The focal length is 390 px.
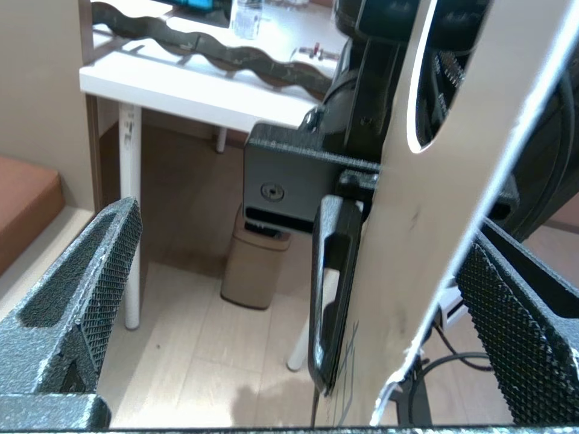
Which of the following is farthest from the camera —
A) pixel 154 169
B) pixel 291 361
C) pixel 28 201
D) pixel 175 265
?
pixel 154 169

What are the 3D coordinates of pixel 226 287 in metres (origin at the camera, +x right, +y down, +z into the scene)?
(-0.190, 0.209, 1.149)

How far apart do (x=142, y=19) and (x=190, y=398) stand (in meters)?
0.830

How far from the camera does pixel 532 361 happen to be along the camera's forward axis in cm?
8.1

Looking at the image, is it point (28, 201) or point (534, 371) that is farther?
point (28, 201)

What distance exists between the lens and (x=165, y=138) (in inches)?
70.63

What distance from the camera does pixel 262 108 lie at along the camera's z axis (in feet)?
2.065

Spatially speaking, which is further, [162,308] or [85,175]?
[162,308]

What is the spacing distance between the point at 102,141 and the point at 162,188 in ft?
2.615

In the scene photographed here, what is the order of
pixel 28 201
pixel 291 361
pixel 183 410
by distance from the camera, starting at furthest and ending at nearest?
1. pixel 291 361
2. pixel 183 410
3. pixel 28 201

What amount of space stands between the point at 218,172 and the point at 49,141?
1.031 m

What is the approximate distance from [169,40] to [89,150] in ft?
0.787

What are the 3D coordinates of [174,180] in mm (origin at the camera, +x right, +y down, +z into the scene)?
(-471, -148, 1564)

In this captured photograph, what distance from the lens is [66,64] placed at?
58.6cm

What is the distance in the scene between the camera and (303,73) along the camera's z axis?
25.90 inches

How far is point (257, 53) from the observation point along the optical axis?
654 mm

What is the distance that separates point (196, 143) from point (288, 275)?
0.854m

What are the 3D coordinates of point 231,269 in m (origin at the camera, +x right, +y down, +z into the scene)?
(-0.166, 0.149, 1.102)

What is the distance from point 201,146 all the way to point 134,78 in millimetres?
1235

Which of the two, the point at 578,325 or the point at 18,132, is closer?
the point at 578,325

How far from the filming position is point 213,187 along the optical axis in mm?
1604

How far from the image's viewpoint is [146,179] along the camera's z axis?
4.999 feet

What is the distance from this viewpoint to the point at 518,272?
0.314 feet
